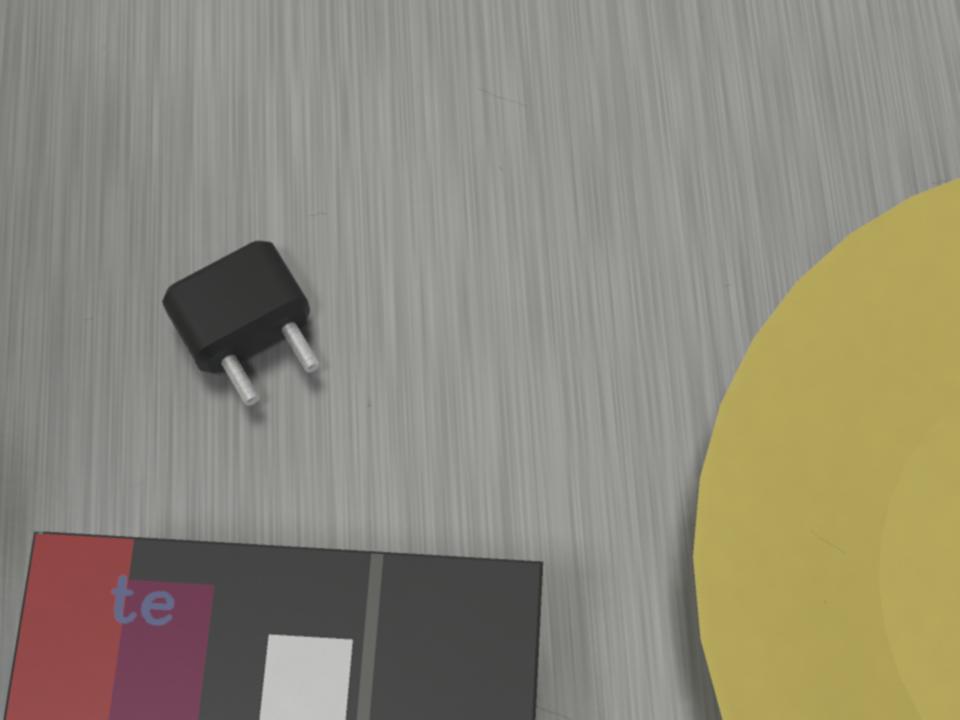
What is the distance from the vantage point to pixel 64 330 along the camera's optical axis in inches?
18.79

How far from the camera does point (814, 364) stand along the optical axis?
0.455 meters

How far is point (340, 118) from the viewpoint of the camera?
1.647 ft

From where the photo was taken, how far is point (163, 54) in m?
0.510

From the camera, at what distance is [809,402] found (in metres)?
0.453

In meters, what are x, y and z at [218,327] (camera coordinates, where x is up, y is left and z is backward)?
(0.009, 0.072, -0.458)

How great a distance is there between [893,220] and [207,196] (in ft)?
0.647

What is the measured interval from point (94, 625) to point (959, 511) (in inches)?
9.10

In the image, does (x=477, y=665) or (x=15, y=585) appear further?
(x=15, y=585)

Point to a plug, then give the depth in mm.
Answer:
[240,312], 460 mm

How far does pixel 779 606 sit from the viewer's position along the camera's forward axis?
0.433 m

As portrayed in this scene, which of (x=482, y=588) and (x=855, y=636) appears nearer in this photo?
(x=482, y=588)

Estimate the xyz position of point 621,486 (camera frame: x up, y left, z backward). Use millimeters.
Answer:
(-35, -39, -460)

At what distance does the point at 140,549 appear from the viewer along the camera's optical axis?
38.1 cm

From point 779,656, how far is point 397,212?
0.553 feet

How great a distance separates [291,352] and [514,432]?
0.068 metres

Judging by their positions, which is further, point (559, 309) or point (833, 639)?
point (559, 309)

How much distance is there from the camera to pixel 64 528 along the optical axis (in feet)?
1.496
